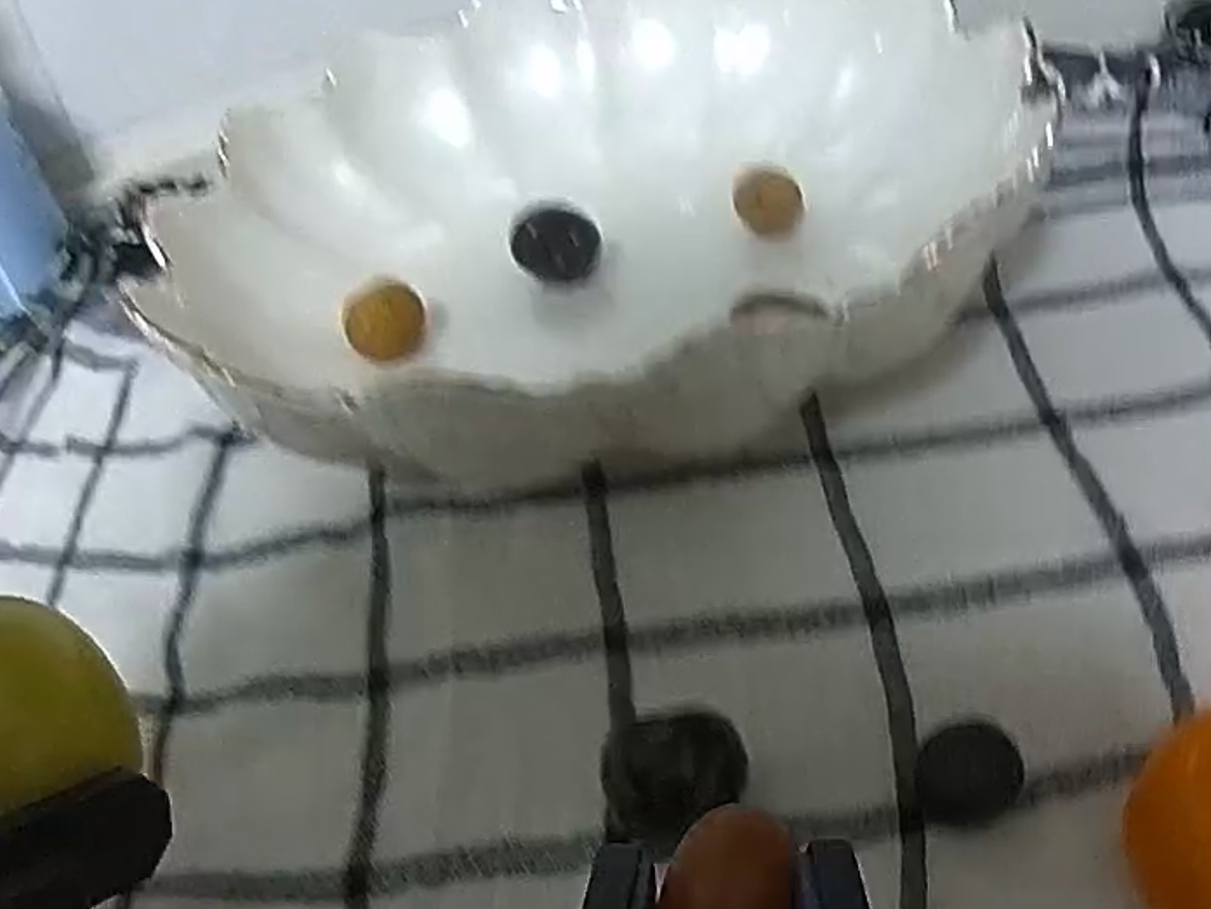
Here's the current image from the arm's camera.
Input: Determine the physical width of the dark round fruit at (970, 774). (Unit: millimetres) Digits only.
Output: 21
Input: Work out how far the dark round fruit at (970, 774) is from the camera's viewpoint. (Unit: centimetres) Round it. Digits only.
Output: 20
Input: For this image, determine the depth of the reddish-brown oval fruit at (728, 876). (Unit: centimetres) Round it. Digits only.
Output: 12
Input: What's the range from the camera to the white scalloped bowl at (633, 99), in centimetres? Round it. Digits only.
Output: 39
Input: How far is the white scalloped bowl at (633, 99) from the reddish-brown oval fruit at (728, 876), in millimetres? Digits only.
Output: 352
